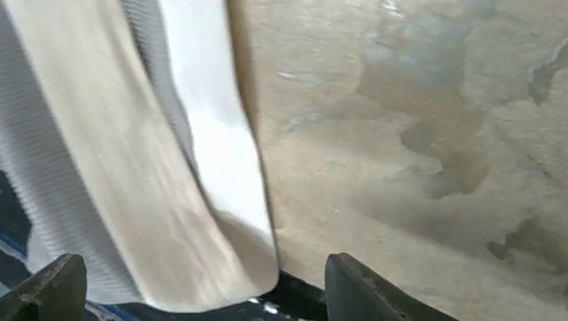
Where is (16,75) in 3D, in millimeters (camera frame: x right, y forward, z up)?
(-84, 173, 27)

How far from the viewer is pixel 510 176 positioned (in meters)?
0.14

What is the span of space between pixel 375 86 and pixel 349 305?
0.05 metres

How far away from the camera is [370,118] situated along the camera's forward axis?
0.494ft

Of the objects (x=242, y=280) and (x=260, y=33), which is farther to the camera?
(x=242, y=280)

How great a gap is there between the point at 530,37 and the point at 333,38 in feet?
0.14

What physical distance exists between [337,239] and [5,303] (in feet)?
0.34

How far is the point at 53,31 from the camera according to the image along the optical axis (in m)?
0.17

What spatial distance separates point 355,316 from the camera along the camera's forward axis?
0.12m

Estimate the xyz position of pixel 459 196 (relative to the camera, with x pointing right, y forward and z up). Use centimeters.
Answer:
(4.2, 14.7, -0.9)

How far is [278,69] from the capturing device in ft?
0.52

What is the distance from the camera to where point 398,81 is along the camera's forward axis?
0.14 metres

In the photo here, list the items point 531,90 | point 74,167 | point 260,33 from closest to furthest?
1. point 531,90
2. point 260,33
3. point 74,167

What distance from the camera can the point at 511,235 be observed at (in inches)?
5.66

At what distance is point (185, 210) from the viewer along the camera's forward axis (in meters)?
0.19

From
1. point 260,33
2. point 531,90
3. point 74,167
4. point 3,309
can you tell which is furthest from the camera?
point 74,167

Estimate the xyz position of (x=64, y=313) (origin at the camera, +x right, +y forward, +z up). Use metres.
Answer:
(-0.047, 0.117, -0.033)

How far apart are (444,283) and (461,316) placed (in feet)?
0.04

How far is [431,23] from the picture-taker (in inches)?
5.13

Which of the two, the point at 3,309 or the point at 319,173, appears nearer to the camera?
the point at 3,309

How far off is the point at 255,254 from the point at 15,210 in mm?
178

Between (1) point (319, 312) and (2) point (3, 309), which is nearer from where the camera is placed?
(2) point (3, 309)

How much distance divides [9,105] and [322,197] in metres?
0.10
